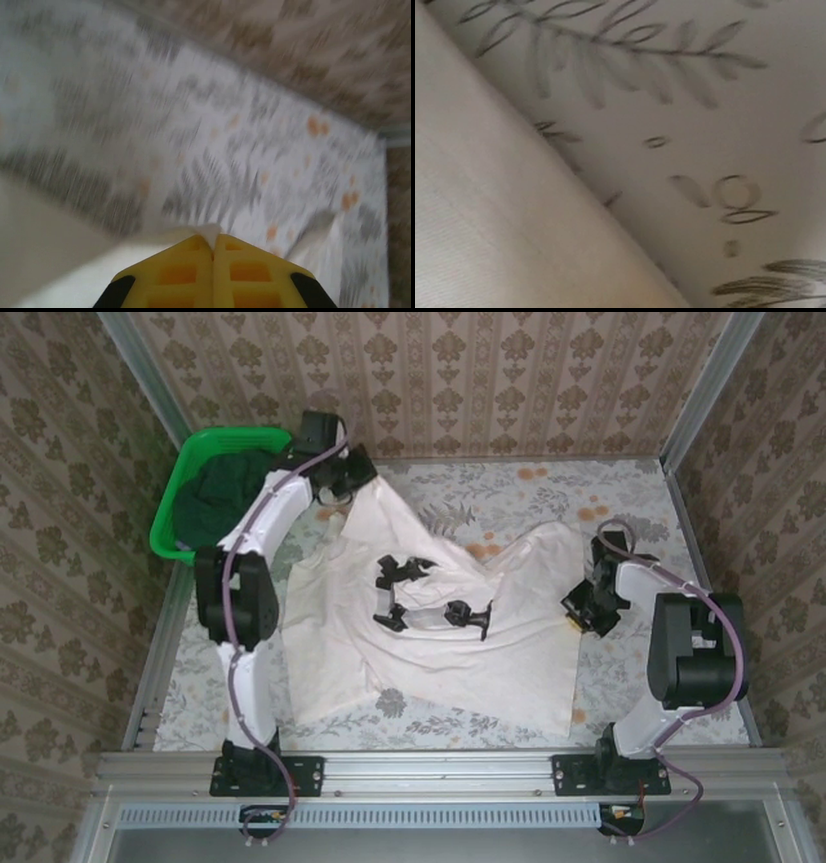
Q: What distance separates the surface at (464, 267) from the surface at (624, 148)?
(A) 38 mm (B) 69 mm
A: A
Q: What's the depth to the surface at (443, 240)?
(A) 396 mm (B) 189 mm (C) 90 mm (D) 832 mm
A: C
Q: Give the depth of the surface at (419, 37) relative to the camera.
(A) 25 mm (B) 52 mm (C) 75 mm (D) 36 mm
A: C
Q: From this vantage point, how far off is the surface at (624, 148)?
(A) 113 mm (B) 252 mm (C) 76 mm (D) 169 mm
A: C
Q: What's the z-distance of the surface at (438, 203) from the camera?
(A) 183 mm (B) 87 mm
A: B
Q: How long would a straight line from the surface at (438, 203) to the surface at (419, 37) be?
(A) 28 mm (B) 17 mm
A: A
